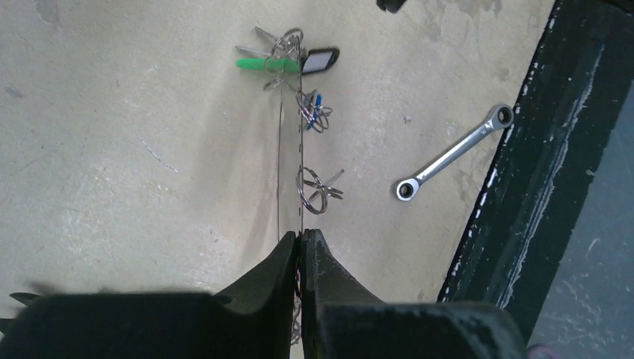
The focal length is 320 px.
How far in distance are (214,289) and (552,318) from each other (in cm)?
33.6

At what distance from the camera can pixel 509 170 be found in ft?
1.009

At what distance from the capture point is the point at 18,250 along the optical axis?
8.77 inches

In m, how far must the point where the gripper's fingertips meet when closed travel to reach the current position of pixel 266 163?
0.121

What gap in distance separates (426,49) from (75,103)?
279 mm

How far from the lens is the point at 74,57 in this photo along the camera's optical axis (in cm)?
22.1

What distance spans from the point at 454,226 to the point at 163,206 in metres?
0.254

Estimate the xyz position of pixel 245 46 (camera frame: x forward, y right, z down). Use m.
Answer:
(0.246, -0.059, -0.104)

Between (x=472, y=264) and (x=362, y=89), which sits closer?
(x=362, y=89)

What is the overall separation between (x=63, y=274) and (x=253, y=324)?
0.862 feet

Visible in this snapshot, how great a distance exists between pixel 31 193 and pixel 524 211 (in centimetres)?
41.2

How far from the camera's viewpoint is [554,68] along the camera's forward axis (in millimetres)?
310

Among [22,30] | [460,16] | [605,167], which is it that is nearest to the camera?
[22,30]

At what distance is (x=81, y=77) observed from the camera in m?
0.223

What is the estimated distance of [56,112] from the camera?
221 millimetres

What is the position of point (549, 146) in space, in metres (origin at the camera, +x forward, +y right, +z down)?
(0.314, 0.225, -0.036)

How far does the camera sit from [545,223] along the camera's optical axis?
0.316 meters

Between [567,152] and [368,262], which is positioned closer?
[368,262]

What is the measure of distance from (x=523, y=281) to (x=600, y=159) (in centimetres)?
14.9

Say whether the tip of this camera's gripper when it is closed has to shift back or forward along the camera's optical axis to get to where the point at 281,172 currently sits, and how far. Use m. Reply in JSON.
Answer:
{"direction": "forward", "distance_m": 0.112}

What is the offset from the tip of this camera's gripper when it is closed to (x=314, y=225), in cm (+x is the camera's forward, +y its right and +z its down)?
(12.2, 0.2, 1.2)

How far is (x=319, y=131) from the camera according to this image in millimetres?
265

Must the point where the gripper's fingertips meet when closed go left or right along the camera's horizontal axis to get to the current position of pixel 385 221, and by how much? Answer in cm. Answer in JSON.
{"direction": "right", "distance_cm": 6.4}

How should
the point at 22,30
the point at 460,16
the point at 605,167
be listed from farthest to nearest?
the point at 605,167 > the point at 460,16 > the point at 22,30

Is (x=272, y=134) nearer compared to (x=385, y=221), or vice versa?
(x=272, y=134)

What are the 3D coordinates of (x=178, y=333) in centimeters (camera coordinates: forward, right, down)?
(3.1, -1.4, 1.5)

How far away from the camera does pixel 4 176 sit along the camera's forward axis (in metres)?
0.218
